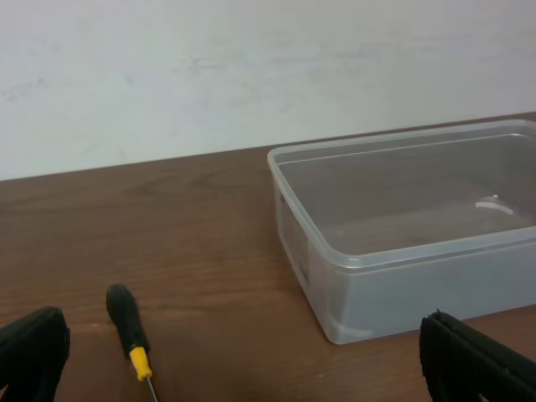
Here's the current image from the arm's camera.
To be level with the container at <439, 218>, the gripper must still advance 29.8 cm.
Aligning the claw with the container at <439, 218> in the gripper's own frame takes 22.6 cm to the right and 12.9 cm down.
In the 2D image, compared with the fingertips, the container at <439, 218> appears higher.
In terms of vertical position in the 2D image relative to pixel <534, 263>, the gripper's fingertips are further down.
